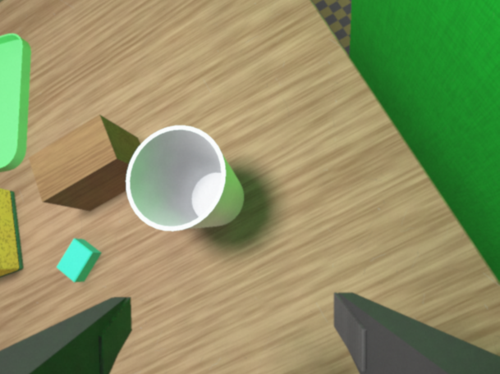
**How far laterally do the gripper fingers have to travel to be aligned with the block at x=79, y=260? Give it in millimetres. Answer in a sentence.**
Relative to the jaws, the side-to-side position of the block at x=79, y=260 is 165 mm to the left.

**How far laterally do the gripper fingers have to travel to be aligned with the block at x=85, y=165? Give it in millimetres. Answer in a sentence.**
Relative to the jaws, the side-to-side position of the block at x=85, y=165 is 140 mm to the left.

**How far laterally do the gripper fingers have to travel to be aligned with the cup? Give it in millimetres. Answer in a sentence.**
Relative to the jaws, the side-to-side position of the cup is 50 mm to the left.

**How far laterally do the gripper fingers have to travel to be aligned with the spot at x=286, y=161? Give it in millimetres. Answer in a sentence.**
Relative to the jaws, the side-to-side position of the spot at x=286, y=161 is 57 mm to the right.

